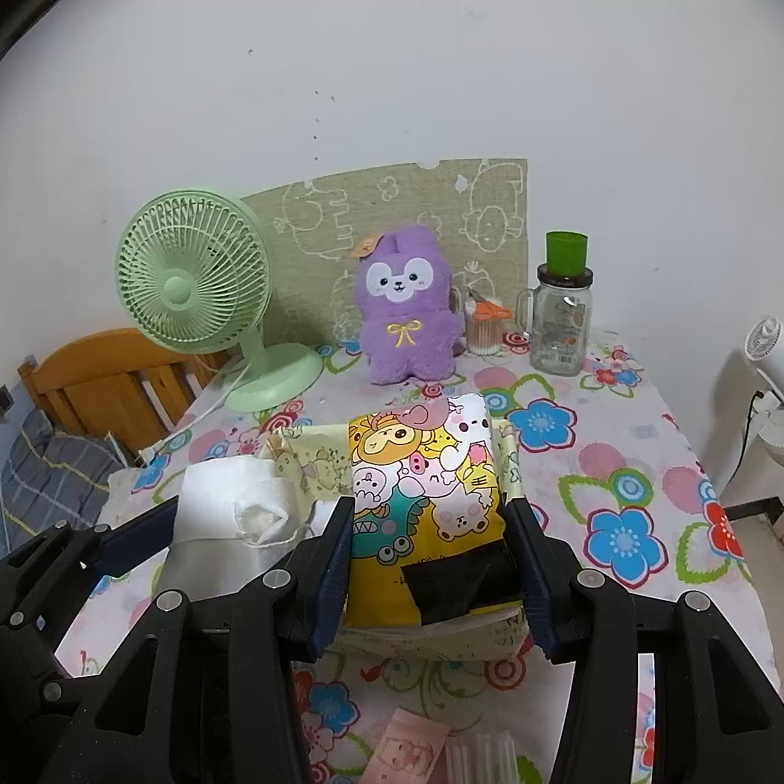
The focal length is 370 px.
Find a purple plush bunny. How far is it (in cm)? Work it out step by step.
Pixel: (410, 330)
Endpoints: (361, 310), (448, 299)
Size in the image = √((448 − 361)² + (310 − 299)²) = 88 px
Actual size ≈ 11.8 cm
Depth = focal length × actual size ÷ size in the image = 370 × 11.8 ÷ 88 = 49.6 cm
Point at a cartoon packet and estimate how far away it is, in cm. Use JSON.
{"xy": [430, 556], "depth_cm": 9.7}
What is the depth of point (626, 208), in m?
0.45
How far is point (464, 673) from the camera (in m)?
0.21
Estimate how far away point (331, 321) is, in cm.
60.6
